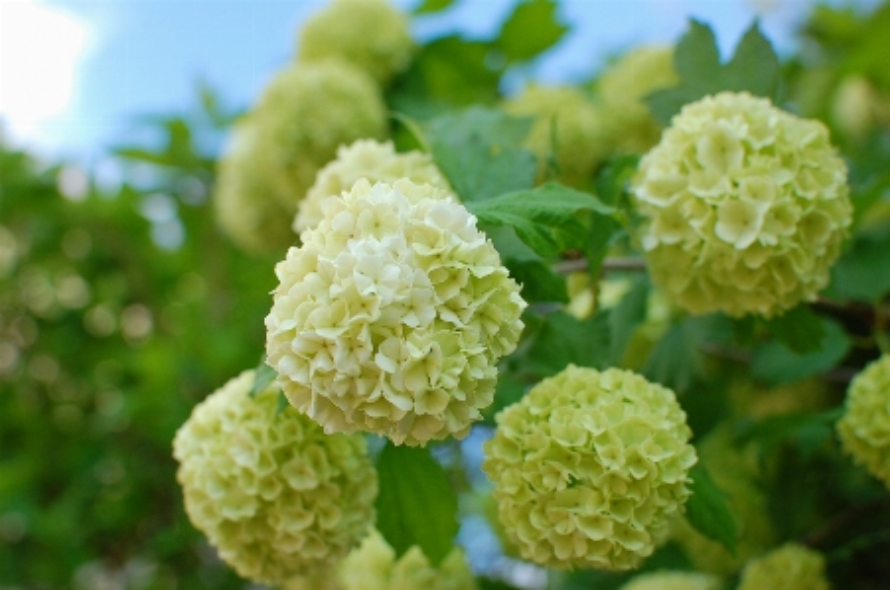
Out of the green leaf at (543, 216) and the round flower ball at (393, 314), which one is the farther away? the green leaf
narrower than 100 mm, the round flower ball at (393, 314)? yes
